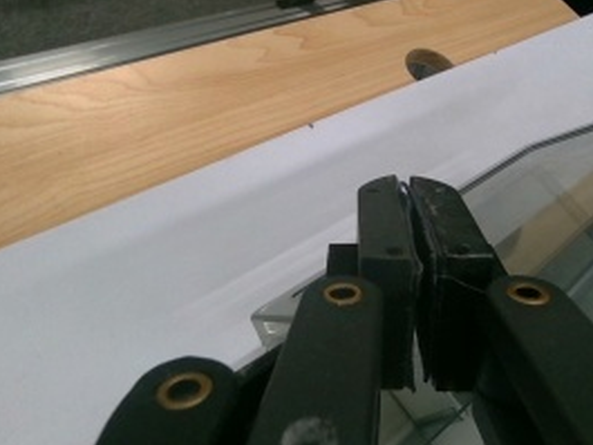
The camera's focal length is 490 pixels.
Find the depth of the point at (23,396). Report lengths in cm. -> Around 20.3 cm.
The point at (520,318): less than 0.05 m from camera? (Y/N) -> N.
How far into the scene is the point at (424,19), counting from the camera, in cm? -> Around 42.2 cm.
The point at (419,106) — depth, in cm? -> Around 33.5 cm.
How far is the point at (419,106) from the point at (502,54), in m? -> Around 0.119 m.
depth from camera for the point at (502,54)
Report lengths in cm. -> Around 38.9 cm.
